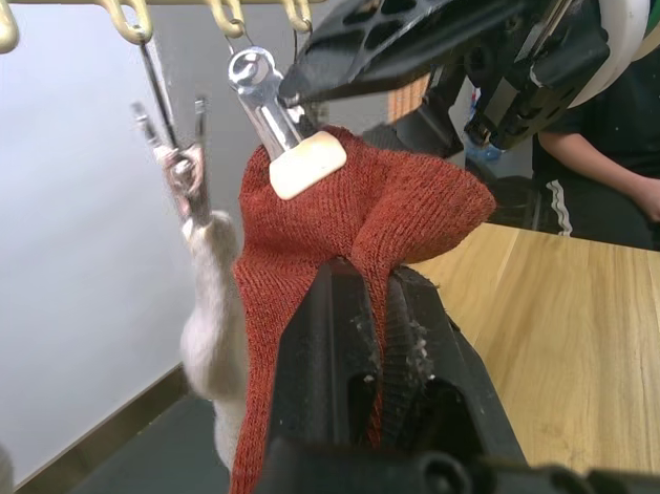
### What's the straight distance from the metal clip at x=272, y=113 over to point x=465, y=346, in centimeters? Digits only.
8.1

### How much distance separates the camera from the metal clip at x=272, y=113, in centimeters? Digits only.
11.6

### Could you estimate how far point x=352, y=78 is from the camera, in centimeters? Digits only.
10.6

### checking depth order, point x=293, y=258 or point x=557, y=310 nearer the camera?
point x=293, y=258

